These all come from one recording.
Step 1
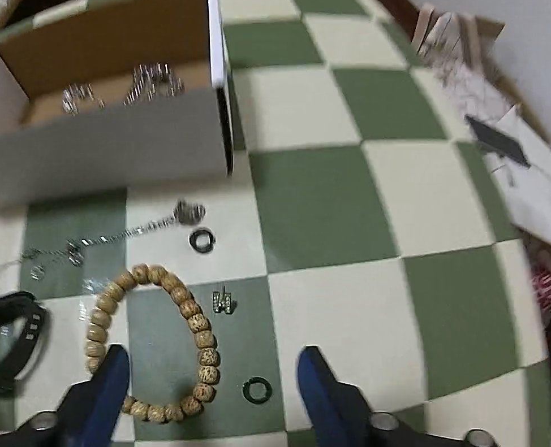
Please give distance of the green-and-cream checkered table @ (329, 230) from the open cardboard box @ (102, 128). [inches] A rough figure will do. 5 inches.
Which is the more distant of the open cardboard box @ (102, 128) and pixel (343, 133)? Pixel (343, 133).
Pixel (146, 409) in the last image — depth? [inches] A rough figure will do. 6 inches.
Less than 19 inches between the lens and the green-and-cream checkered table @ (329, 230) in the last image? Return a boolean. True
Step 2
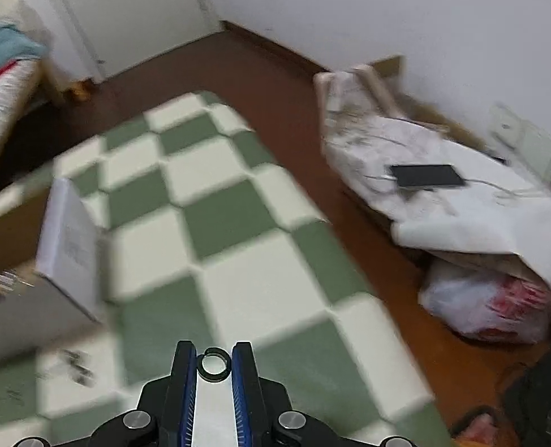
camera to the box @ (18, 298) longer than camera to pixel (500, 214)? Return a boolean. False
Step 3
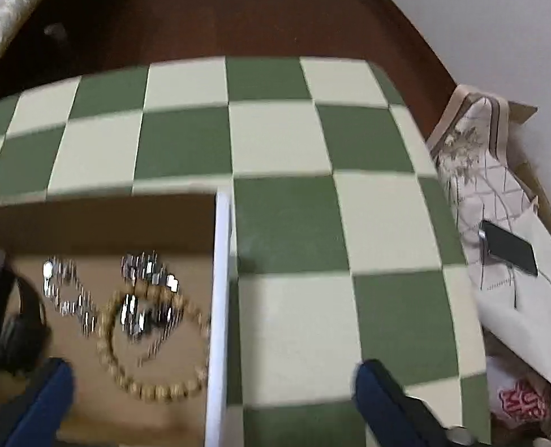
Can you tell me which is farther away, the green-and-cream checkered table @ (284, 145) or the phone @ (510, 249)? The phone.
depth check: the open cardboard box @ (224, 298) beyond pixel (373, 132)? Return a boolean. False
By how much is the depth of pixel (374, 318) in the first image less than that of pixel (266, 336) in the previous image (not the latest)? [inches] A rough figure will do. 2 inches.
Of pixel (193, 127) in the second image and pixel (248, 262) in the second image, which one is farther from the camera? Pixel (193, 127) in the second image.
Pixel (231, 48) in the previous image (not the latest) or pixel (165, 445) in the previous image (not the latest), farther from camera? Pixel (231, 48) in the previous image (not the latest).
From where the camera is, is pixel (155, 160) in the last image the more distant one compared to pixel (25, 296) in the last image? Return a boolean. True
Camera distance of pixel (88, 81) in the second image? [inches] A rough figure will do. 78 inches.
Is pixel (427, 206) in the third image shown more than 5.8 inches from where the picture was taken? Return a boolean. True
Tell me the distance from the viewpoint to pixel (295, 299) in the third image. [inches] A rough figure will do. 9 inches.
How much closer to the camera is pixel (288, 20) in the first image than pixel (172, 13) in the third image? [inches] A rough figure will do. 35 inches.
